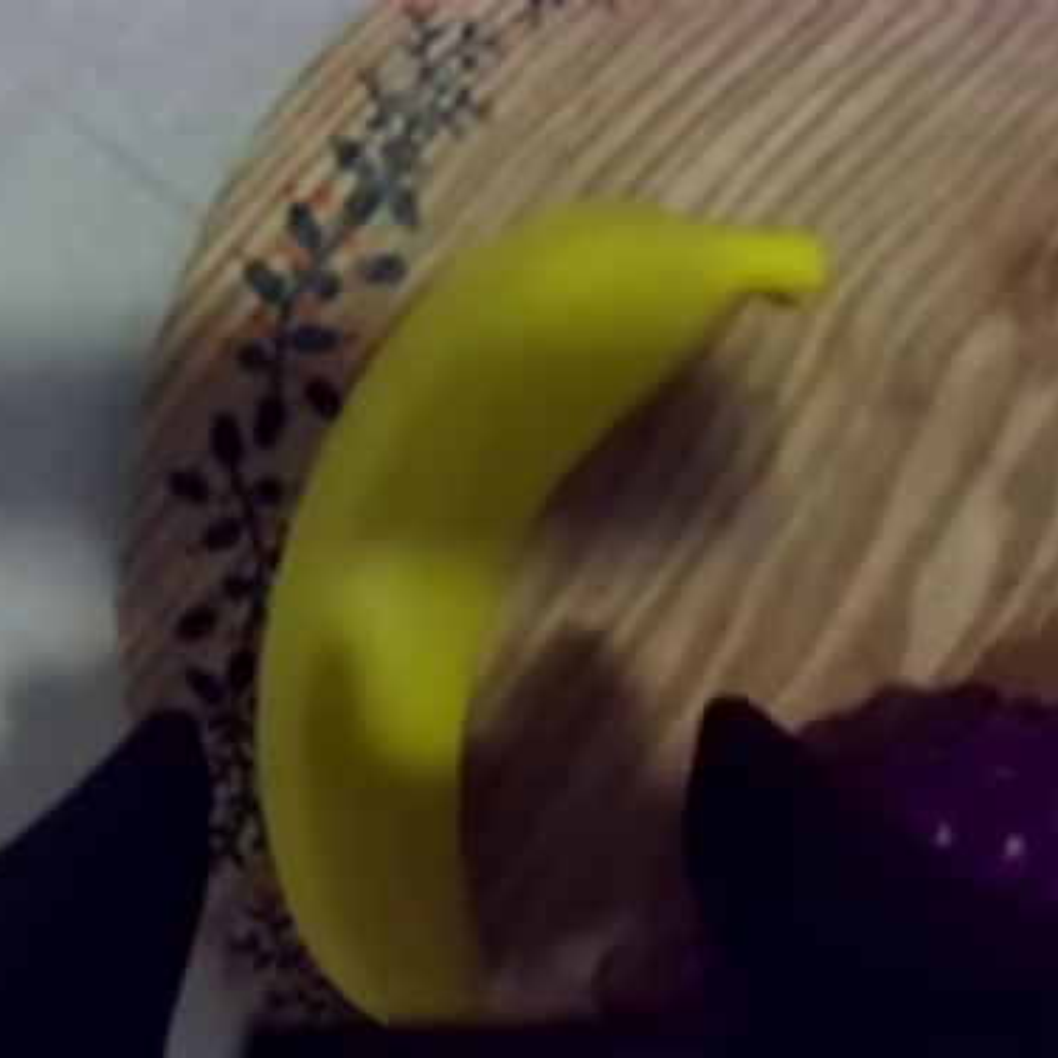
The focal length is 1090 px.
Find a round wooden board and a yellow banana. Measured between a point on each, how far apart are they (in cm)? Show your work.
Round wooden board: pixel (893, 423), depth ≈ 19.1 cm
Yellow banana: pixel (445, 564), depth ≈ 15.8 cm
Difference in the image plane ≈ 8.8 cm
Depth difference = 19.1 − 15.8 = 3.3 cm
Distance = √(difference in the image plane² + depth difference²) = √(8.8² + 3.3²) = 9.4 cm
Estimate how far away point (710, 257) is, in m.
0.171
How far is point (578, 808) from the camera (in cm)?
20.1
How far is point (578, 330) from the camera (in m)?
0.158
